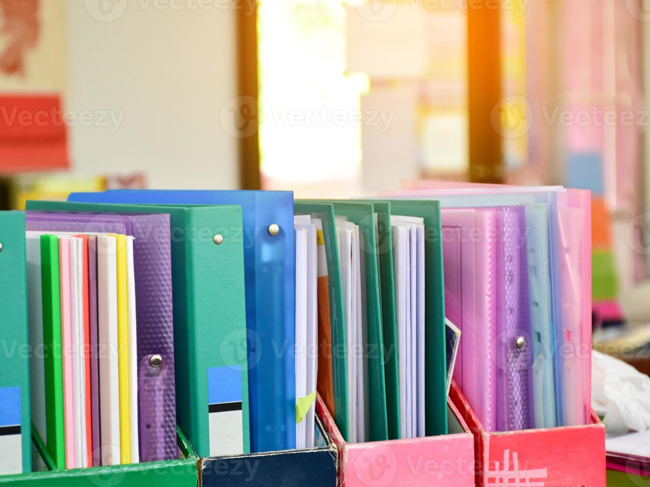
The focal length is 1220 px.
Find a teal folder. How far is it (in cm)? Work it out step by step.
Location: (202, 320)
Edges: (172, 205), (235, 452)
Size in the image = √((235 − 172)² + (452 − 205)²) = 255 px
Physical size ≈ 26.4 cm
Distance from the camera = focal length × physical size / size in the image = 1220 × 26.4 / 255 = 126.3 cm
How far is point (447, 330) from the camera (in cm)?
136.6
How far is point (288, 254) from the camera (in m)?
1.298
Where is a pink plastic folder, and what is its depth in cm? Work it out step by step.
Location: (562, 277)
Edges: (506, 185), (589, 423)
Size in the image = √((589 − 506)² + (423 − 185)²) = 252 px
Physical size ≈ 27.9 cm
Distance from the camera = focal length × physical size / size in the image = 1220 × 27.9 / 252 = 135.1 cm
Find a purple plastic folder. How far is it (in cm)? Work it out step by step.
Location: (145, 312)
Edges: (113, 215), (176, 455)
Size in the image = √((176 − 113)² + (455 − 215)²) = 248 px
Physical size ≈ 25.8 cm
Distance from the camera = focal length × physical size / size in the image = 1220 × 25.8 / 248 = 126.9 cm
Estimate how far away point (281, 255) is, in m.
1.297
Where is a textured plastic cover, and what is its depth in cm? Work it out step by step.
Location: (257, 299)
Edges: (221, 192), (295, 446)
Size in the image = √((295 − 221)² + (446 − 192)²) = 265 px
Physical size ≈ 28.0 cm
Distance from the camera = focal length × physical size / size in the image = 1220 × 28.0 / 265 = 128.9 cm
